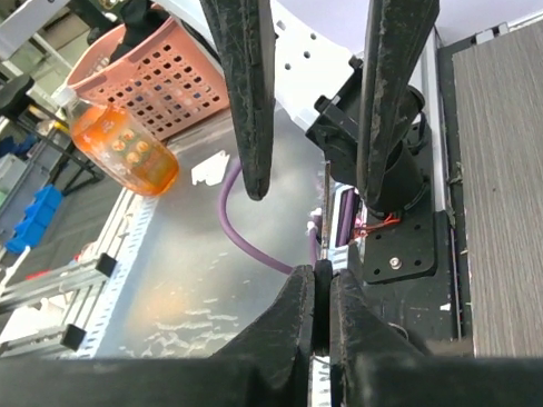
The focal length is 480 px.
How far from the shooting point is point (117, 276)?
717 mm

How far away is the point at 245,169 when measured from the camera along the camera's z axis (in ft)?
0.45

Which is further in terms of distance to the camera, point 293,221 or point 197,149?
point 197,149

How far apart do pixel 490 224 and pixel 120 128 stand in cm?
53.5

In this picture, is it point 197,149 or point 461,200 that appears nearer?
point 461,200

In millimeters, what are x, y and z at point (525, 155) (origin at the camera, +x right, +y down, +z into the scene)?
(238, -46, 425)

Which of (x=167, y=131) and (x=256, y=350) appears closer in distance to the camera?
(x=256, y=350)

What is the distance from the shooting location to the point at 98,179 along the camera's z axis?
10.925ft

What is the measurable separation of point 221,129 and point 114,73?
18.8 cm

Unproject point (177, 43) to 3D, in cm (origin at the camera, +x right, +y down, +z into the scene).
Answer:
(-14.1, -24.4, 76.8)

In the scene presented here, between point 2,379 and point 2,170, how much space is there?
390.7 cm

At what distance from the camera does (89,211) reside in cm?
305.3

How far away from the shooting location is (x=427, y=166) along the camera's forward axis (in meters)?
0.48

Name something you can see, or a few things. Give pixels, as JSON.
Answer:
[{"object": "key", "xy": [327, 186]}]

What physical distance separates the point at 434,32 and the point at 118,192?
2.59 meters

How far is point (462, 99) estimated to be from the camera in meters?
0.53

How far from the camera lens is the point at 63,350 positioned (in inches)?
25.93

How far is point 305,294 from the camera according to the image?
0.11 metres
